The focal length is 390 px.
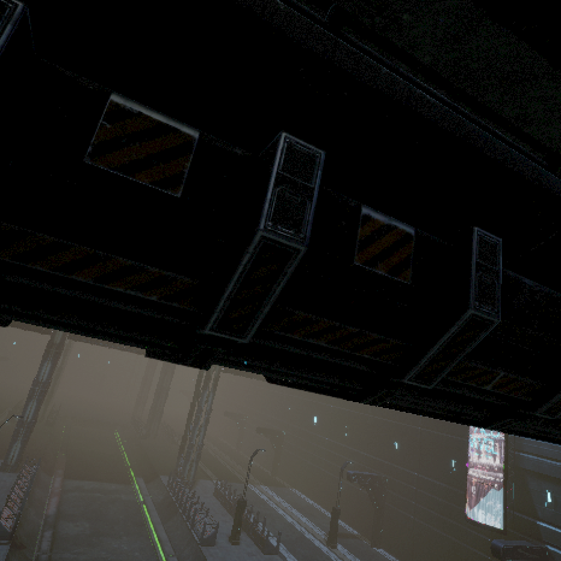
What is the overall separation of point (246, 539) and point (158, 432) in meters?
35.2

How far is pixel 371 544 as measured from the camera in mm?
30655

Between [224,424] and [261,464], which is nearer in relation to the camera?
[261,464]

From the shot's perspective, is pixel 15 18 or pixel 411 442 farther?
pixel 411 442

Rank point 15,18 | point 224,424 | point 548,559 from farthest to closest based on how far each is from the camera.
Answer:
point 224,424, point 548,559, point 15,18

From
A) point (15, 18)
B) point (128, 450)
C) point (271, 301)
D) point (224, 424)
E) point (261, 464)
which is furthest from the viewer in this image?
point (224, 424)

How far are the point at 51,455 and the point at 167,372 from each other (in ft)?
57.9

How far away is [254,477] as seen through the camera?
44.1 m

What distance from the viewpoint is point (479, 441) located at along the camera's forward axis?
85.1 ft

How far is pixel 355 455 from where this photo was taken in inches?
1410

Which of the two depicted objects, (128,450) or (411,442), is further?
(128,450)

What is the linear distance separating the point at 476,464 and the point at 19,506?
28201 millimetres

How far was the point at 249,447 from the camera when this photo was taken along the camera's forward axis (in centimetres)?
5546

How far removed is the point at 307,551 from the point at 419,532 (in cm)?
795

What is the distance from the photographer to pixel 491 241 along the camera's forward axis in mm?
2360

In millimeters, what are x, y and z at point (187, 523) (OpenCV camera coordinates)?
(-6349, 16372, 27460)

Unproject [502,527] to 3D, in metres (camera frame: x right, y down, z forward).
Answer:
(12.67, 13.94, 22.98)

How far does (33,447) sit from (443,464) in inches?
1421

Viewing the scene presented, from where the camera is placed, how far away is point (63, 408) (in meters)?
61.0

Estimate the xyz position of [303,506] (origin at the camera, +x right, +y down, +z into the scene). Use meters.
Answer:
(2.21, 20.73, 37.31)

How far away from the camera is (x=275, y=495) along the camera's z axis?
127ft

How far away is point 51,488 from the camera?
29788 millimetres

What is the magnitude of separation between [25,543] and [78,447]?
25.1 meters
